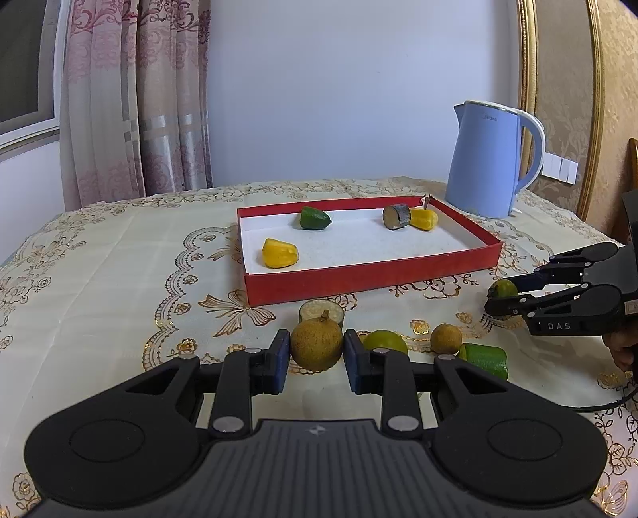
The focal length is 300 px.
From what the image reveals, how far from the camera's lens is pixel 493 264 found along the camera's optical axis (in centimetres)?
34.2

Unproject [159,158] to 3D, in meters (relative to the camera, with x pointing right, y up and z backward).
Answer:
(-0.494, 0.332, -0.800)

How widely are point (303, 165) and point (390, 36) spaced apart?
0.671 m

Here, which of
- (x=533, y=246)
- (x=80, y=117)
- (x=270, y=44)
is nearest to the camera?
(x=533, y=246)

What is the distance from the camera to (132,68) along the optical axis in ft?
2.002

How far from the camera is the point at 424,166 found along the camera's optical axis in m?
1.134

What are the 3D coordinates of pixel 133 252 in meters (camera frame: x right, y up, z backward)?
(-0.255, 0.016, -0.360)

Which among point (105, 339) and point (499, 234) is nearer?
point (105, 339)

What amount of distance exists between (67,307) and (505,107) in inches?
30.09

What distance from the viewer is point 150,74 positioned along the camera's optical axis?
65.6cm

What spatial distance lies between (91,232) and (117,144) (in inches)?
16.61

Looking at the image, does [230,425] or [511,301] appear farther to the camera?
[511,301]

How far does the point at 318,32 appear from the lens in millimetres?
936

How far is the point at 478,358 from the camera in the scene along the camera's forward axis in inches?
7.22

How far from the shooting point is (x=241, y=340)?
0.776 ft

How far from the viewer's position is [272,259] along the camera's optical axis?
1.057 feet

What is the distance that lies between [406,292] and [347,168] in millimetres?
996

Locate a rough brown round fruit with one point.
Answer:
(316, 346)
